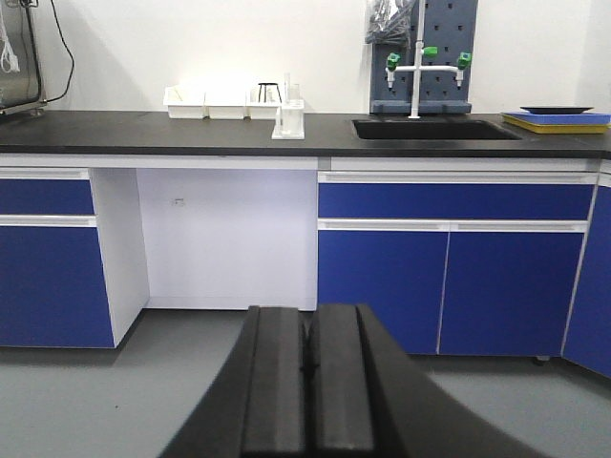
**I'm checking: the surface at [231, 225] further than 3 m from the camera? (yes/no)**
no

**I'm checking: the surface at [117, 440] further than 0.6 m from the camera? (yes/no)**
yes

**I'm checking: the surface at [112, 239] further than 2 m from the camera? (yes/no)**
no

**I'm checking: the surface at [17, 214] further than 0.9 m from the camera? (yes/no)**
yes

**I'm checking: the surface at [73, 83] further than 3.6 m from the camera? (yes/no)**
no

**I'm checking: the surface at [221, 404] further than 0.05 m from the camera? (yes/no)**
yes

